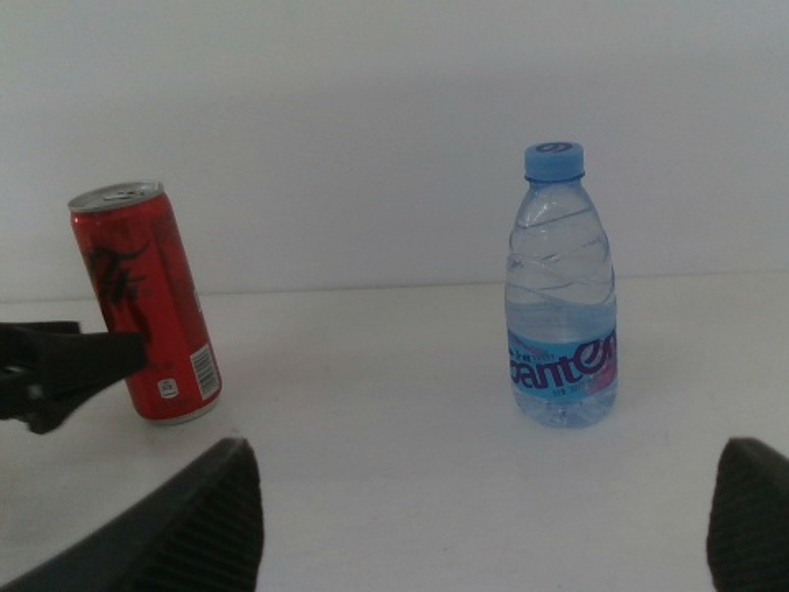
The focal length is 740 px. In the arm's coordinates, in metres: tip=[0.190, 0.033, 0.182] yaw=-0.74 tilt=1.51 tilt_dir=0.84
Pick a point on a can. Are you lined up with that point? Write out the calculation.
Can: pixel (147, 305)
Going straight down, the gripper lands: below the picture
Error right in the picture ≈ -0.193 m
Error up in the picture ≈ 0.306 m
Picture right, in the arm's axes = (cos(yaw), sin(yaw)) = (cos(-0.74), sin(-0.74)) = (0.738, -0.674)
Picture up, in the arm's axes = (-sin(yaw), cos(yaw)) = (0.674, 0.738)
Move = error right × picture right + error up × picture up = -0.193 × (0.738, -0.674) + 0.306 × (0.674, 0.738) = (0.064, 0.356) m
Goal = tip + move = (0.190, 0.033) + (0.064, 0.356) = (0.254, 0.389) m
Distance to move = √(0.064² + 0.356²) = 0.362 m
Lined up (within 0.02 m)? 0.362 ≥ 0.02, so no
